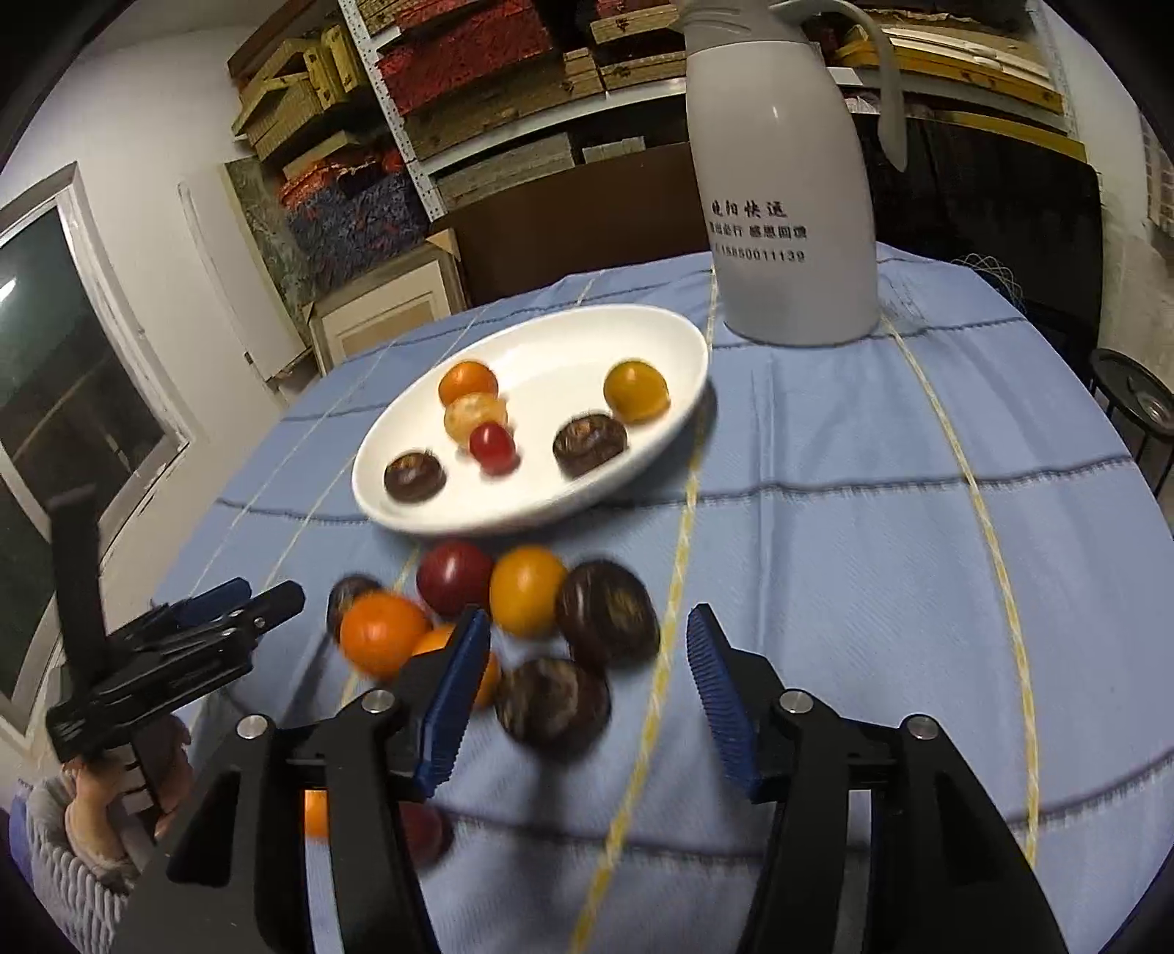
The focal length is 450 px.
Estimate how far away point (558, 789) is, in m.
0.14
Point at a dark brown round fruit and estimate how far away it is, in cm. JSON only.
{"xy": [605, 614], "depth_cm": 16.2}
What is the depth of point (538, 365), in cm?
37.4
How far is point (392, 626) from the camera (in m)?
0.18
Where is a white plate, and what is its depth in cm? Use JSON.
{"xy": [552, 362], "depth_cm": 37.1}
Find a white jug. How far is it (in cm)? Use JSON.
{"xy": [772, 133], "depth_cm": 20.0}
